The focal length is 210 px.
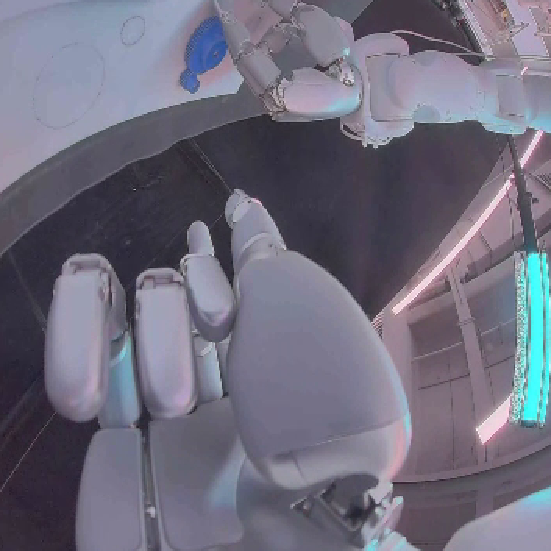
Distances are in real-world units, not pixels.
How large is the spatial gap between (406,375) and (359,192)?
2.102 meters

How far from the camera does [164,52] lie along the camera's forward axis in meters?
0.145

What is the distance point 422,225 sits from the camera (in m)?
0.878

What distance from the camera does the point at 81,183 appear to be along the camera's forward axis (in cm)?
17.3

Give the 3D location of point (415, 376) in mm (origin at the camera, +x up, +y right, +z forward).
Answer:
(-1062, 1854, 2316)

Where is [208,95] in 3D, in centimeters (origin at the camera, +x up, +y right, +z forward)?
(23.0, -10.3, 27.7)

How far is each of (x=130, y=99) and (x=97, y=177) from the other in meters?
0.096

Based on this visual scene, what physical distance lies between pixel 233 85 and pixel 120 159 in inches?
8.68

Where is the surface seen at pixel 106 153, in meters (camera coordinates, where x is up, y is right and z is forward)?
(0.116, -0.198, 0.182)

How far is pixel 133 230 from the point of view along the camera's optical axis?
2.100 ft

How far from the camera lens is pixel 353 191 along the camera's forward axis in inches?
33.85

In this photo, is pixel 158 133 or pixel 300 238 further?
pixel 300 238

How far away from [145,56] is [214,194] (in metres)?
0.806

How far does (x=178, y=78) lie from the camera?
19.3 centimetres

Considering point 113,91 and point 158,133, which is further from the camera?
point 158,133

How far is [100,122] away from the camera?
14.1cm

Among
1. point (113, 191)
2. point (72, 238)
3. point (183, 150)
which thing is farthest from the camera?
point (183, 150)

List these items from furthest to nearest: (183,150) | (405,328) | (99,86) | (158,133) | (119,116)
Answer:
(405,328)
(183,150)
(158,133)
(119,116)
(99,86)

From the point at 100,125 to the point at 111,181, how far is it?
2.206 ft

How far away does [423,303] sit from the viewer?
7.998ft

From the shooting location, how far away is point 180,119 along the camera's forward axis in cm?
26.5

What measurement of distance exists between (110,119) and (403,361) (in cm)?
275.6

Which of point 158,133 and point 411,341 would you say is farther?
point 411,341
